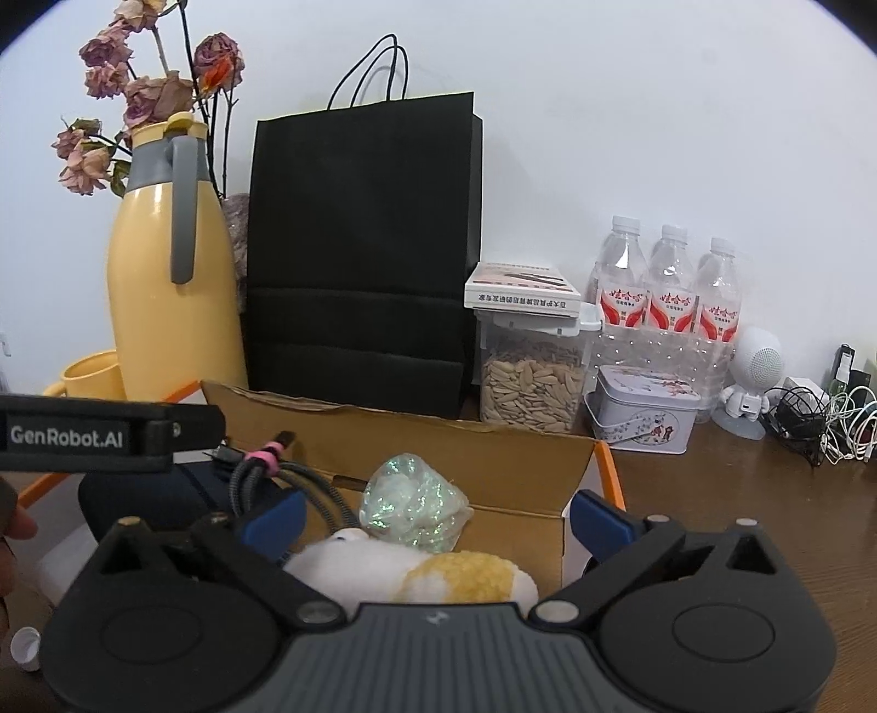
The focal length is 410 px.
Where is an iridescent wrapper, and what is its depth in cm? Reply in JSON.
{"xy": [414, 502], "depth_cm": 22.0}
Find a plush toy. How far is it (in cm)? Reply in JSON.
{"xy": [417, 573], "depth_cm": 15.8}
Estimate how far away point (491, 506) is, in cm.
29.0
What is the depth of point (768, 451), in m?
0.37
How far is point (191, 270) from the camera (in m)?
0.28
